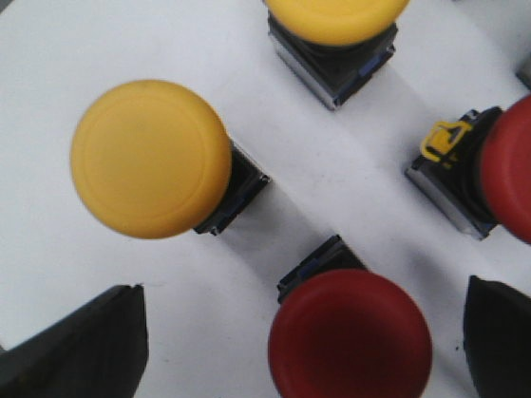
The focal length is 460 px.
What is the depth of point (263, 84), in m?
0.184
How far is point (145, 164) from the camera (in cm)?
10.9
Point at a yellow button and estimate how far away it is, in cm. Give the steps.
Pixel: (153, 156)
Endpoints: (71, 159), (230, 159)
Apparent size = 230 - 71 = 159 px
Real size ~ 3.7 cm
Depth = focal length * real size / apparent size = 460 * 3.7 / 159 = 10.7 cm
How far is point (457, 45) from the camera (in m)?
0.181
